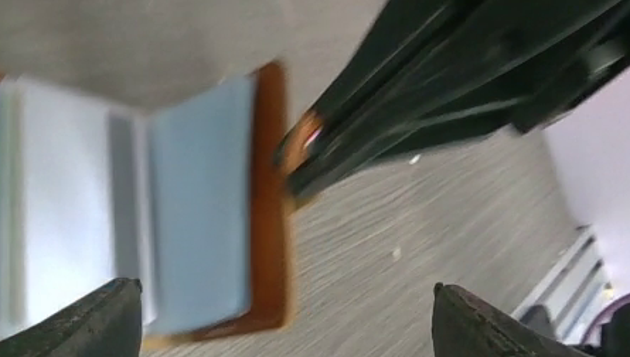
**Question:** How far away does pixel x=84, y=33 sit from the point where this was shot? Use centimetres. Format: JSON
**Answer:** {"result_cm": 26.7}

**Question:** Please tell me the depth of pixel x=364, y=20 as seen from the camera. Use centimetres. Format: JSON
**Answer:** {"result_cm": 44.9}

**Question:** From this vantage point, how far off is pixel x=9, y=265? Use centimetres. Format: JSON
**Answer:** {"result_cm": 19.6}

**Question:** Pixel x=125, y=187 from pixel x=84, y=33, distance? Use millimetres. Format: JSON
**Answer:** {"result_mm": 74}

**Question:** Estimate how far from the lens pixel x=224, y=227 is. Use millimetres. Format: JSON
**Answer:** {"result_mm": 224}

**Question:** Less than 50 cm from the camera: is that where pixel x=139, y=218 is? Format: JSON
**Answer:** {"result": true}

